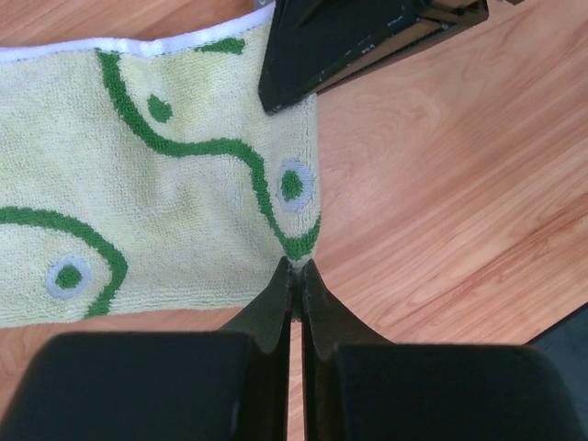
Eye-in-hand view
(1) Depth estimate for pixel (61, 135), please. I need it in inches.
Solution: around 6.3 in
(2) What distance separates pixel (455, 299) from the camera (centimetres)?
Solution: around 22.1 cm
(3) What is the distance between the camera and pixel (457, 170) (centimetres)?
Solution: around 20.4 cm
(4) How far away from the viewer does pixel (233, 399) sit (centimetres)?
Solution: around 3.1 cm
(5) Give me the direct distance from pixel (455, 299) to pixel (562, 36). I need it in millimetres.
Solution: around 162 mm
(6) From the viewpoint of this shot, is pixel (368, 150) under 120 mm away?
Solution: nope
